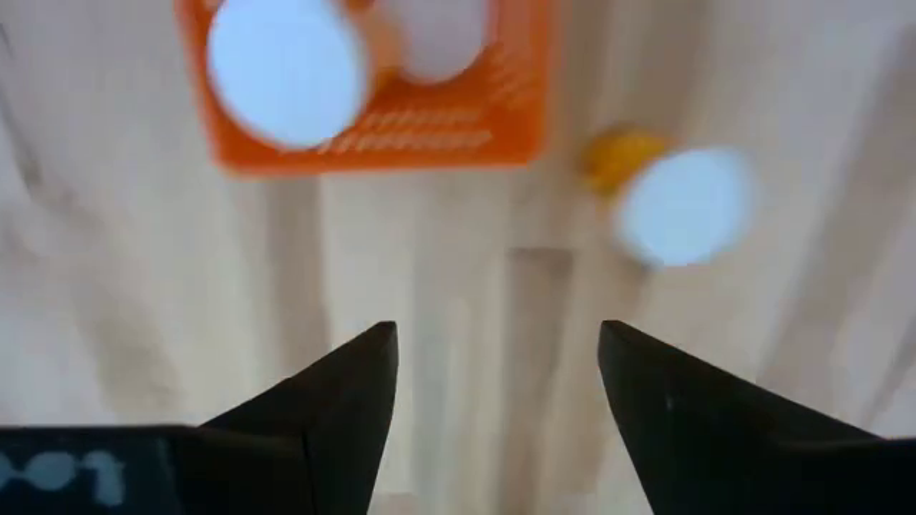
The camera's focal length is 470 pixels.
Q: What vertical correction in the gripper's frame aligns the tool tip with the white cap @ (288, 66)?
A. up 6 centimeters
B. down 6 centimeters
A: A
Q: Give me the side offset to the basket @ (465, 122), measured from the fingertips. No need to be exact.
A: left 1 centimeter
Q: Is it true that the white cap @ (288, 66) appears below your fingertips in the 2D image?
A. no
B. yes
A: A
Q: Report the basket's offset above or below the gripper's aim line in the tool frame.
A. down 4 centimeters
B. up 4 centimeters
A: B
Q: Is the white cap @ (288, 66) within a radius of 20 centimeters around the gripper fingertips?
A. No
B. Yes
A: B
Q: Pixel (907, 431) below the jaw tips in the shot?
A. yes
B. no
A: A
